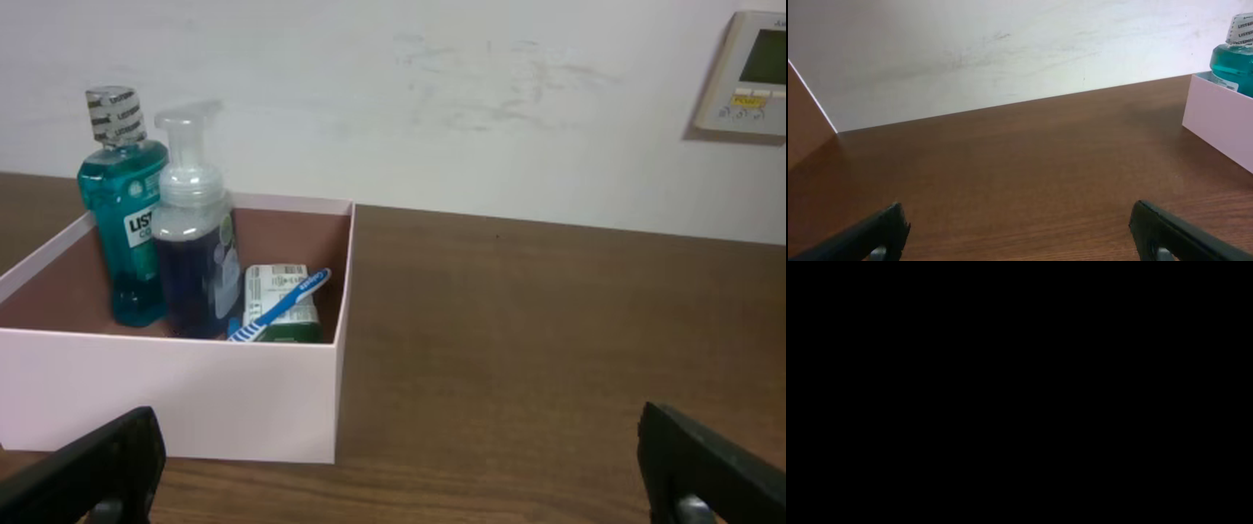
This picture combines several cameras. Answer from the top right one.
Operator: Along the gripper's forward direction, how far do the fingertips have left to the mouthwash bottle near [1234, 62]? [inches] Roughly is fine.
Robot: 10 inches
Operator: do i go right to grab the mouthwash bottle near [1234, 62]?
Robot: yes
